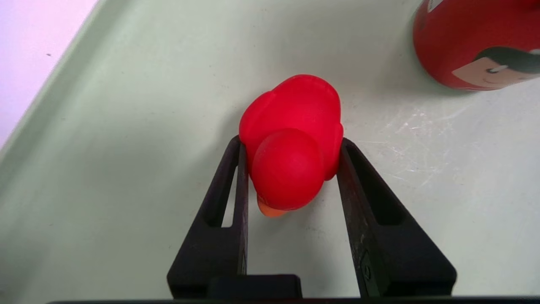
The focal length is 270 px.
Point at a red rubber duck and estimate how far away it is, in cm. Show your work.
Pixel: (291, 128)
Edge pixels: (247, 156), (343, 131)
Span in the image = √((343 - 247)² + (156 - 131)²) = 99 px
True span ≈ 4.5 cm
Distance = focal length × true span / span in the image = 270 × 4.5 / 99 = 12.3 cm
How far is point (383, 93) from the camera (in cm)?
13.4
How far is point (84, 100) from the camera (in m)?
0.137
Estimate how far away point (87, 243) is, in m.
0.139
